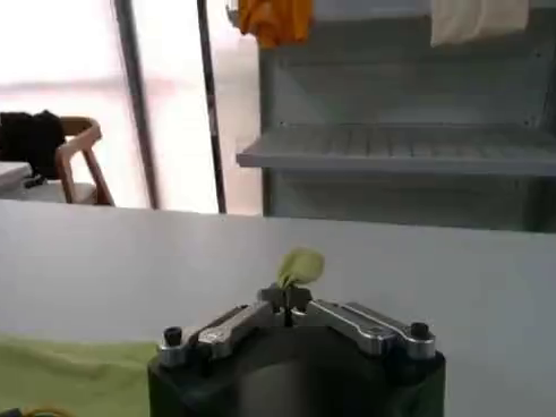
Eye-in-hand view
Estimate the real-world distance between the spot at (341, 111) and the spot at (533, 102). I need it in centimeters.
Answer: 58.6 centimeters
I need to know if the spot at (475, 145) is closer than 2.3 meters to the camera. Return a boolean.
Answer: true
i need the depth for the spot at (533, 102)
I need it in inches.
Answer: 45.3 inches
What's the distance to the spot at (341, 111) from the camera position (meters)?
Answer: 1.304 meters
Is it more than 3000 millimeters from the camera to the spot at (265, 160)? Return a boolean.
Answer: false
